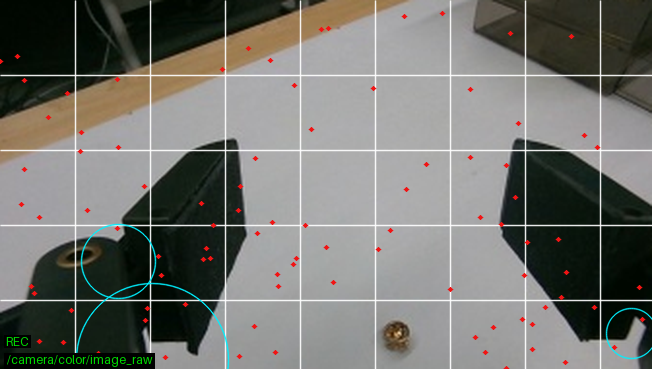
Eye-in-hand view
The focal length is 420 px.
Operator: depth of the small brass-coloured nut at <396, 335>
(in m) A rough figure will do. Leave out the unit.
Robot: 0.19
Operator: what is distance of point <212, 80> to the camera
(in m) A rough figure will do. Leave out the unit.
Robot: 0.36
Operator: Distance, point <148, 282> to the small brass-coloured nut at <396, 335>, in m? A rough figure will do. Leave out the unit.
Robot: 0.14
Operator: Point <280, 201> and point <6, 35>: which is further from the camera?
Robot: point <6, 35>
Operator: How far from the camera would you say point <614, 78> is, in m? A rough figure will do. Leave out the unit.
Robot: 0.29
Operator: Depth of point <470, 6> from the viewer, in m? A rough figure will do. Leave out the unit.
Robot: 0.42
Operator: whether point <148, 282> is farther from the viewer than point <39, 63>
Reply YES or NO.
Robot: NO
